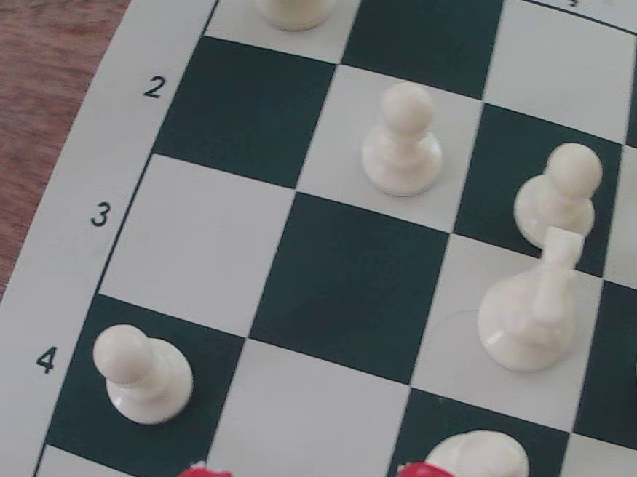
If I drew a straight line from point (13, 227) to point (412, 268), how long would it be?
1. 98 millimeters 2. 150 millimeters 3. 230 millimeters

1. 98 millimeters

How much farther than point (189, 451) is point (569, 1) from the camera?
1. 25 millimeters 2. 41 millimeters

2. 41 millimeters

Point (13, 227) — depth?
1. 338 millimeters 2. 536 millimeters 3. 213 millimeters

3. 213 millimeters

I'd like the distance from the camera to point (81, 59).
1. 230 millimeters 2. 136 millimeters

1. 230 millimeters

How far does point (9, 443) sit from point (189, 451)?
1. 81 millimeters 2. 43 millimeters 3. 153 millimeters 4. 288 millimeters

2. 43 millimeters

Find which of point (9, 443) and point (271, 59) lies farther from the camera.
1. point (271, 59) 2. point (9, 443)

1. point (271, 59)

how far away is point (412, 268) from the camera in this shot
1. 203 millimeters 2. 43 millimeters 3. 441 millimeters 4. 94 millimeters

1. 203 millimeters

